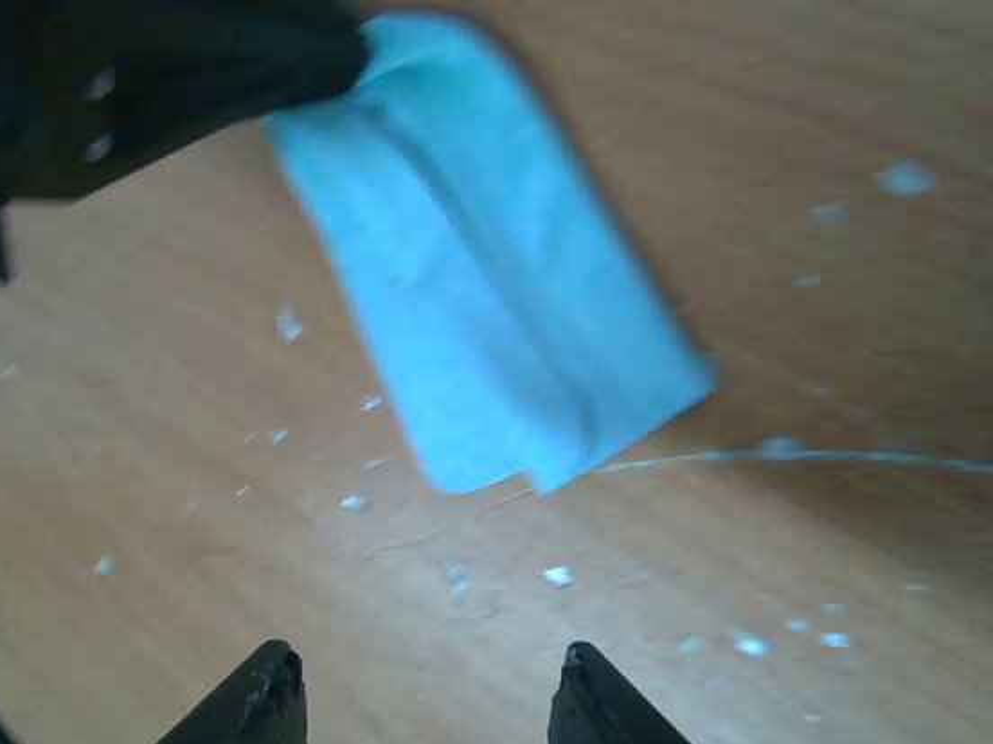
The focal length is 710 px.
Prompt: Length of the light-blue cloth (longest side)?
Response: Lengthwise, the light-blue cloth comes in at around 4.2 in.

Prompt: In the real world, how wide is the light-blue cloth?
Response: To fit around the light-blue cloth, the fingers should spread 2.5 in.

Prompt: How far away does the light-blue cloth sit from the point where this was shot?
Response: From the lens, the light-blue cloth is about 6.2 in away.

